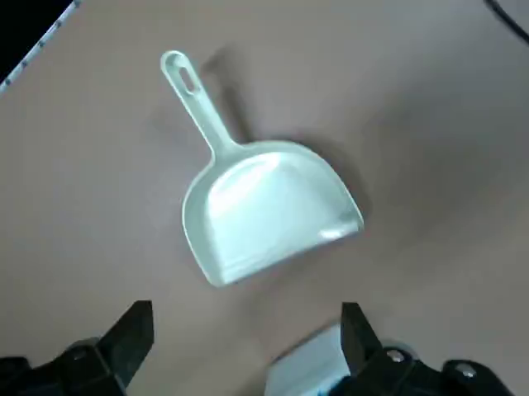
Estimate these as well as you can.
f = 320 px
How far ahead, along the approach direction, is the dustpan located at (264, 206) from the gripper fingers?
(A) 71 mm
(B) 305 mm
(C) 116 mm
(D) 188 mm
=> B
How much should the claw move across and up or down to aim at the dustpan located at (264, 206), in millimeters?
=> 2 mm right, then 6 mm up
